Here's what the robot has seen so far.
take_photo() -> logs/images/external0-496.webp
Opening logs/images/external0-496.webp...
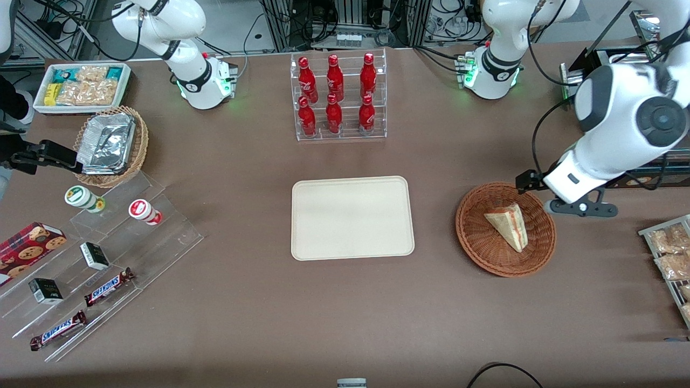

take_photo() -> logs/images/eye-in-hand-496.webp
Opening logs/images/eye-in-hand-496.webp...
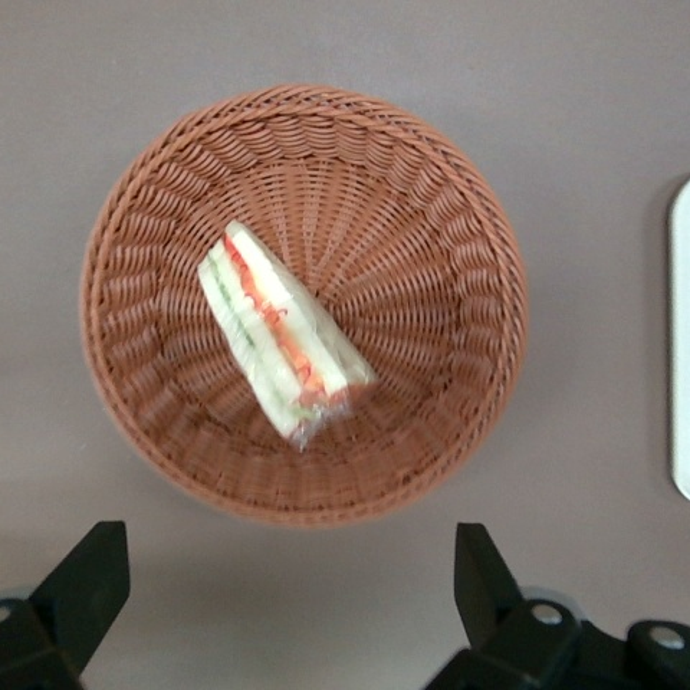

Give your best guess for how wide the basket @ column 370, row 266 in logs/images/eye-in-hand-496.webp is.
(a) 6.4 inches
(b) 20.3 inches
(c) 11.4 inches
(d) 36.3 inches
c
